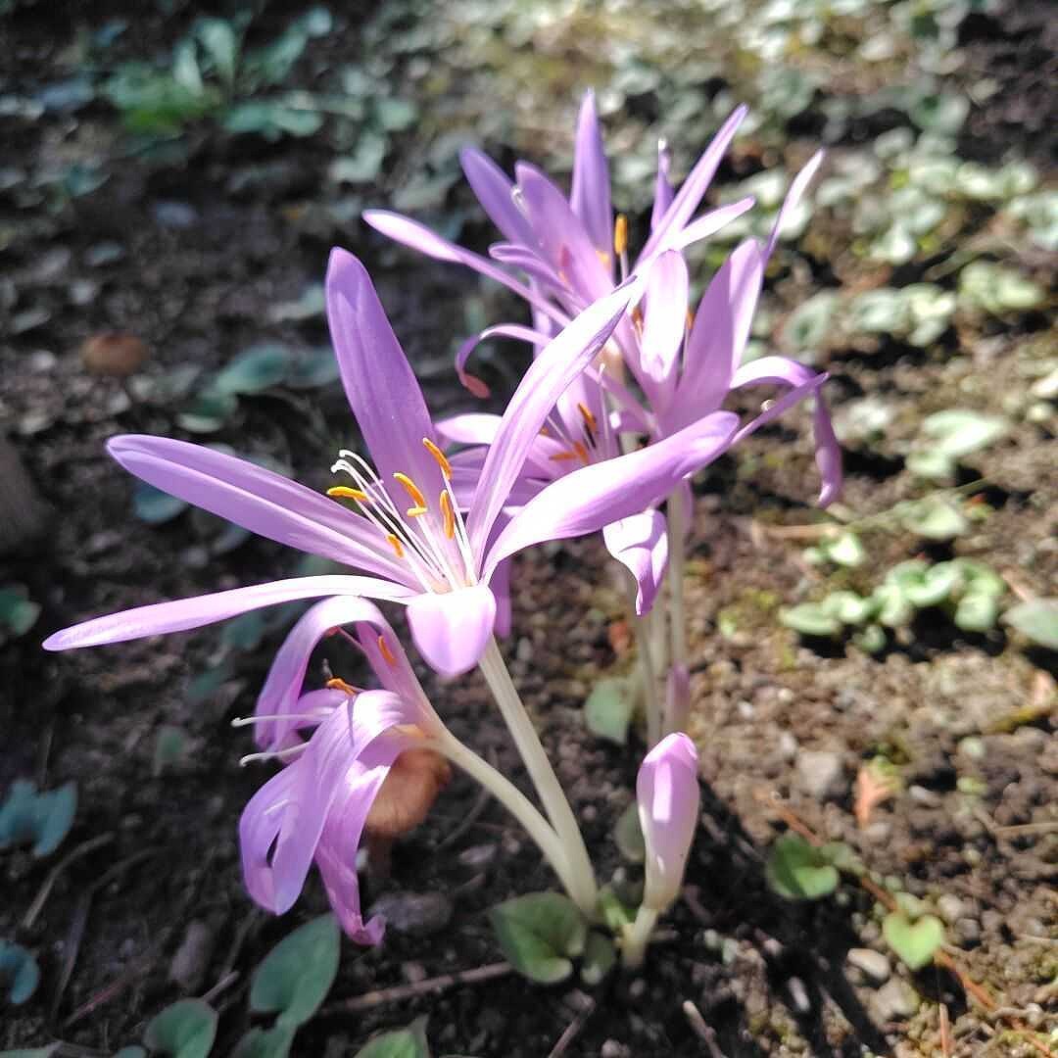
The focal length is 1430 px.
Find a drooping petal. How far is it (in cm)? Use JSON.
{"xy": [218, 609], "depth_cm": 18.5}
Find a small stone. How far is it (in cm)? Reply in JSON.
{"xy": [413, 912], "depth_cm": 26.3}
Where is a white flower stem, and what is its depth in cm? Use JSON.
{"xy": [542, 778], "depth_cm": 22.2}
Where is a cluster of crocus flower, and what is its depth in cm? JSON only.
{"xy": [476, 515], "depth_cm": 20.1}
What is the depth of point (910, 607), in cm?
29.4
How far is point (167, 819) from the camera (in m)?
0.286
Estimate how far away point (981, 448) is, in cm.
31.9
